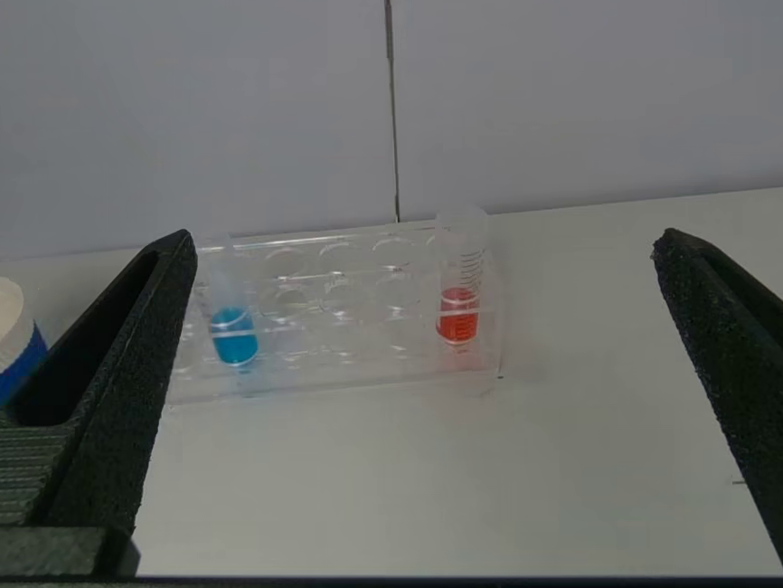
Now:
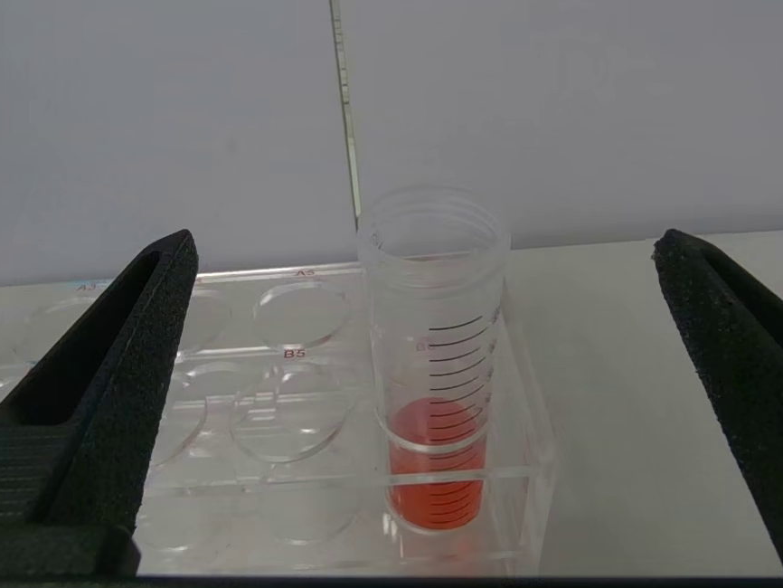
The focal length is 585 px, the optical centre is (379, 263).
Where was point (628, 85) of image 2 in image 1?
[556, 117]
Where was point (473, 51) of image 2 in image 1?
[468, 102]
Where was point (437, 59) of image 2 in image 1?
[448, 107]
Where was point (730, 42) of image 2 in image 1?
[612, 94]
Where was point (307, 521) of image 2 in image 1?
[391, 352]
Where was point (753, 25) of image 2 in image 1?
[624, 85]
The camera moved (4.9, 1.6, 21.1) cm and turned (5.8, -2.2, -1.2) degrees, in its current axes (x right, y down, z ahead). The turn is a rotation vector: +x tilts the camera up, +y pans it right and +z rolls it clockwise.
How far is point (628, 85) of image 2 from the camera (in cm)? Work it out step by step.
In image 1: (556, 117)
Lens distortion: small
Corrected for the turn = (556, 117) rotated by (-5.8, 2.2, 1.2) degrees = (579, 181)
Parallax in y = 181 - 85 = 96 px
Pixels from centre = 181 - 263 = -82 px
Depth = (focal length × move down - pixels from centre × move ahead) / parallax = (585 × 1.6 - (-82) × 21.1) / 96 = (936 - (-1730.2)) / 96 = 2666.2 / 96 = 27.8 cm
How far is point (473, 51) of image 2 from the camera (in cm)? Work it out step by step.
In image 1: (468, 102)
Lens distortion: small
Corrected for the turn = (468, 102) rotated by (-5.8, 2.2, 1.2) degrees = (492, 165)
Parallax in y = 165 - 51 = 114 px
Pixels from centre = 165 - 263 = -98 px
Depth = (focal length × move down - pixels from centre × move ahead) / parallax = (585 × 1.6 - (-98) × 21.1) / 114 = (936 - (-2067.8)) / 114 = 3003.8 / 114 = 26.3 cm
